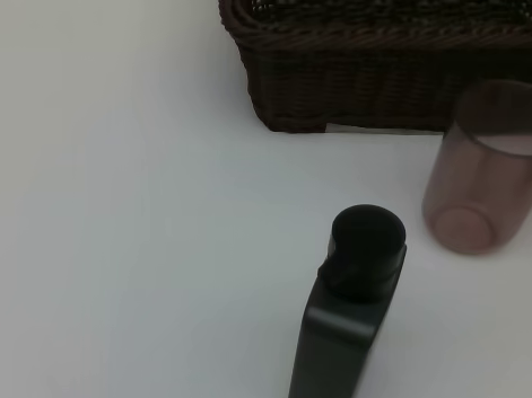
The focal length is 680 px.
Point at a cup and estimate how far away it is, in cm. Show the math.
Location: (496, 169)
Edges: (462, 253), (528, 84)
Size in the image = √((528 - 462)² + (253 - 84)²) = 181 px
Actual size ≈ 10.8 cm
Distance from the camera = focal length · actual size / size in the image = 680 · 10.8 / 181 = 40.6 cm
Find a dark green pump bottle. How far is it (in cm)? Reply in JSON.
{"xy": [348, 316], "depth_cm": 29.7}
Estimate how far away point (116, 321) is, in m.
0.42
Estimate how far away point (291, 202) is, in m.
0.47
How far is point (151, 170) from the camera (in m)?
0.49
